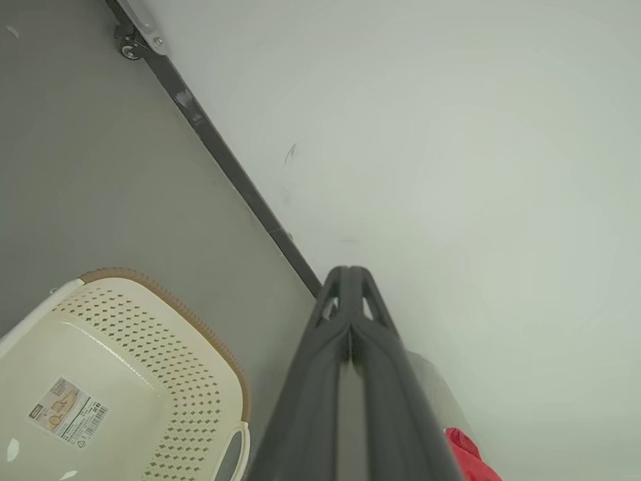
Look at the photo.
Where in the image do you see a label sticker, and how far from the camera (in centimeters)? Answer: (66, 411), 43.6cm
distance camera point (470, 177)
(in centimeters) Answer: 72.3cm.
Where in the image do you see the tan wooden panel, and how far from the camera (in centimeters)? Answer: I don't see a tan wooden panel.
